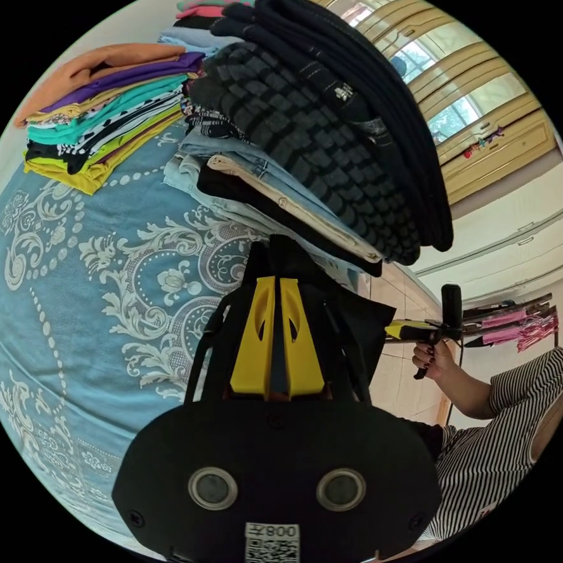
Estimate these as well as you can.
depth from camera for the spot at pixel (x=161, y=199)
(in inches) 11.1
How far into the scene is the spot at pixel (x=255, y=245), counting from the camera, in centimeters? 32.3
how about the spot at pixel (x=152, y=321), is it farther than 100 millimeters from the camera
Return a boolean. true
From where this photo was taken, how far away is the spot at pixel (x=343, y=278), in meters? 0.436
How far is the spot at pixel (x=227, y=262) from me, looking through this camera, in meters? 0.311
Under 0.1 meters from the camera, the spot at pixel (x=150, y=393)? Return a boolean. false
